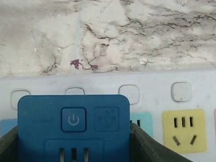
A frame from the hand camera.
> Hey, which is nearer the camera, the white power strip at <204, 84> or the square blue plug at <73, 151>?
the square blue plug
> Give me the direct distance from the square blue plug at <73, 151> to the white power strip at <204, 84>.
12.2 cm
> What's the depth to the point at <108, 116>?
12.3 cm
> Compare the depth of the point at <145, 111> and the point at <83, 27>; which is closer to the camera?
the point at <145, 111>
> What is the depth value of the point at <158, 77>?
18.5 cm
> quick q: the point at <190, 74> under 33 cm from the cam?
yes
> What's the distance between the point at <83, 27> and the point at <190, 74>?
10.1 cm
> Let me know the depth of the point at <204, 85>.
18.8 cm
